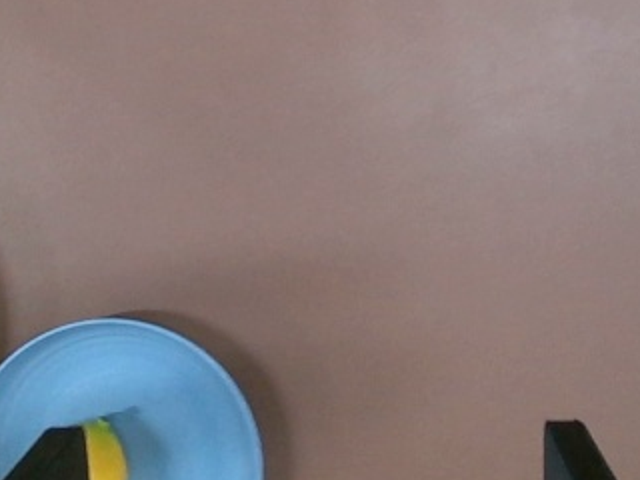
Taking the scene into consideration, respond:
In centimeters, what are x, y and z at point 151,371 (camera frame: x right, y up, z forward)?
(-11.3, -8.7, 54.5)

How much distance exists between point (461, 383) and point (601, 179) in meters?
0.169

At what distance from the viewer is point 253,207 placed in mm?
536

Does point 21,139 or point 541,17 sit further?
point 21,139

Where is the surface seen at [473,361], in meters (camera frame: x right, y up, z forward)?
(0.105, -0.082, 0.535)

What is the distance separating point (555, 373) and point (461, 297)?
3.25 inches

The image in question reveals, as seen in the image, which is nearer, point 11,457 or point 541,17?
point 541,17

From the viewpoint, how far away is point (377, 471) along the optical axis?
0.549 m

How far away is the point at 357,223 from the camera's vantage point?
532mm

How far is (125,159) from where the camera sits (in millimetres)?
540

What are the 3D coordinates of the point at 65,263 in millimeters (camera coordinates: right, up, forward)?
(-175, -14, 551)

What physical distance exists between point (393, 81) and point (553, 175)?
127mm

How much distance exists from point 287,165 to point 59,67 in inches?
6.78

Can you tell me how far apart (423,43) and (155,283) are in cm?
24.7

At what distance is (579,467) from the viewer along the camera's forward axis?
0.132 meters

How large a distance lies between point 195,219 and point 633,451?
13.34 inches

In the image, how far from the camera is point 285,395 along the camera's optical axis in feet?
1.799

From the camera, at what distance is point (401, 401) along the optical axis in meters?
0.542

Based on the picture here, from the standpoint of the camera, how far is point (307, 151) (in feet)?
1.736

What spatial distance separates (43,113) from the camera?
1.774ft
